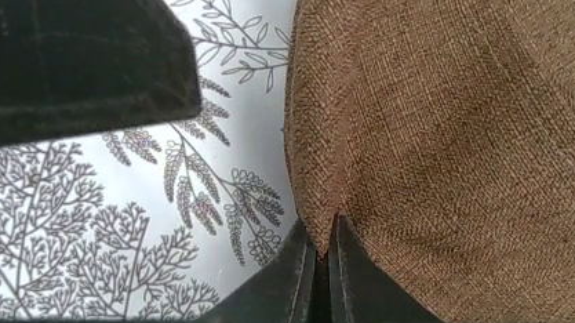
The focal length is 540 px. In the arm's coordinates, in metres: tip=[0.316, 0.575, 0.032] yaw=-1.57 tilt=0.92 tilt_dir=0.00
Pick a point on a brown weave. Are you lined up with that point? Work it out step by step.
Brown weave: pixel (528, 94)
Spot straight below the gripper: (323, 227)
Offset right in the image ≈ 0.057 m
Offset up in the image ≈ 0.038 m
Image right, in the arm's axes = (cos(yaw), sin(yaw)) = (cos(-1.57), sin(-1.57)) = (0.001, -1.000)
Image up, in the arm's axes = (-sin(yaw), cos(yaw)) = (1.000, 0.001)
Move = offset right × image right + offset up × image up = 0.057 × (0.001, -1.000) + 0.038 × (1.000, 0.001) = (0.038, -0.057) m
Goal = tip + move = (0.316, 0.575) + (0.038, -0.057) = (0.354, 0.518) m
Distance to move = √(0.038² + (-0.057)²) = 0.069 m
Lined up (within 0.02 m)? 0.069 ≥ 0.02, so no
